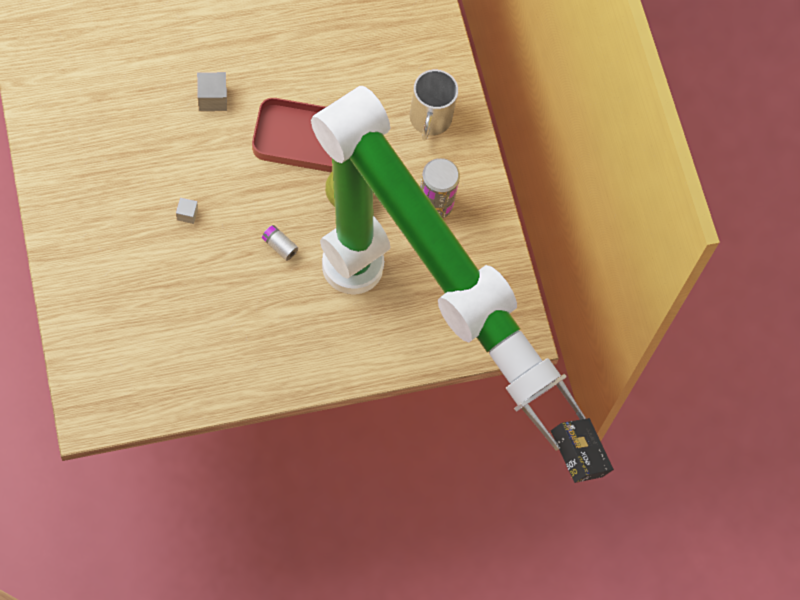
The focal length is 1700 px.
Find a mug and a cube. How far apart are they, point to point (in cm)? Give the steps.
Mug: at (433, 102), depth ≈ 317.2 cm
Cube: at (212, 91), depth ≈ 309.3 cm
Offset in the image plane ≈ 40.3 cm
Depth offset = 317.2 − 309.3 = 7.9 cm
Distance = √(offset in the image plane² + depth offset²) = √(40.3² + 7.9²) = 41.1 cm
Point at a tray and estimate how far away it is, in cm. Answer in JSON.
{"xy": [289, 135], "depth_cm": 312.5}
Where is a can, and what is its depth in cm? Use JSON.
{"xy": [441, 184], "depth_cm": 297.7}
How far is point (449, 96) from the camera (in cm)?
313.7
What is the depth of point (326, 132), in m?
2.584
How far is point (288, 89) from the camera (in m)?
3.165
